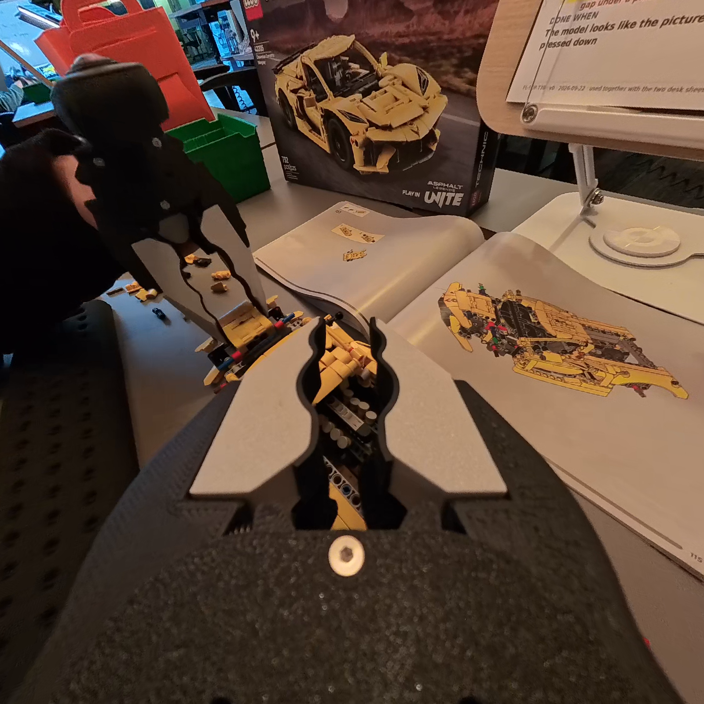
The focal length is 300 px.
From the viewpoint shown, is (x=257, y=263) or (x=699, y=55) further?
(x=257, y=263)

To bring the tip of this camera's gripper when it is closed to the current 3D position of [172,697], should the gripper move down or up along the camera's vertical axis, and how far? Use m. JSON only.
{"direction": "down", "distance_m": 0.058}

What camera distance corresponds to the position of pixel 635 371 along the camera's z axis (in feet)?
0.751

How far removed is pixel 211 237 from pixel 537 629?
284mm

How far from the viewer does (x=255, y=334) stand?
270mm

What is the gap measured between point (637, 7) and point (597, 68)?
0.098ft

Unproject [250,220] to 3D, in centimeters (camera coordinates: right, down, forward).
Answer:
(-17.6, -22.7, 51.1)

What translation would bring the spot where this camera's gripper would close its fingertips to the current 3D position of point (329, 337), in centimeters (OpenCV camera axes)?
(-1.5, 0.5, 6.4)

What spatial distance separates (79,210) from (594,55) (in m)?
0.411

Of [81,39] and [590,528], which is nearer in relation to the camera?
[590,528]

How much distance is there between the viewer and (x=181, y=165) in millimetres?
225

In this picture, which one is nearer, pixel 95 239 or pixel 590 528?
pixel 590 528

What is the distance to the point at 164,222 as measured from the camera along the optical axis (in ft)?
0.786

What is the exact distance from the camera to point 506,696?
0.037 meters

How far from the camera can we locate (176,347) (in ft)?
1.109

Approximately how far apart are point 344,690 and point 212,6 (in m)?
4.589

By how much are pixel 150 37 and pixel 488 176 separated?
974mm

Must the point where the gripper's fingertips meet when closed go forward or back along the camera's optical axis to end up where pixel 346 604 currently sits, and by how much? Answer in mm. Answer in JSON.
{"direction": "back", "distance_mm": 108}

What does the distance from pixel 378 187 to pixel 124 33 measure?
84.1cm

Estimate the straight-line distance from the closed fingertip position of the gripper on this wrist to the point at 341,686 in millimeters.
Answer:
129

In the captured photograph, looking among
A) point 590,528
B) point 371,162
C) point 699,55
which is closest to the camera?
point 590,528

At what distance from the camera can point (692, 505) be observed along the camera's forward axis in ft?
0.567

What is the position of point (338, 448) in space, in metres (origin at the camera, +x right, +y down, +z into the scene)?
(-0.009, 0.065, 0.201)

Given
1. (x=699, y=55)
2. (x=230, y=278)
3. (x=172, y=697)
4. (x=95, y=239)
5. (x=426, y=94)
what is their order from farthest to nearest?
(x=230, y=278), (x=426, y=94), (x=95, y=239), (x=699, y=55), (x=172, y=697)

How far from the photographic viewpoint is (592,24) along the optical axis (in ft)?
0.685

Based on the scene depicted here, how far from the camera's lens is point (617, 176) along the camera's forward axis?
152.6cm

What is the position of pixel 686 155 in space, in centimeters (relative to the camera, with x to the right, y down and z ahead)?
(22.0, -12.9, 19.4)
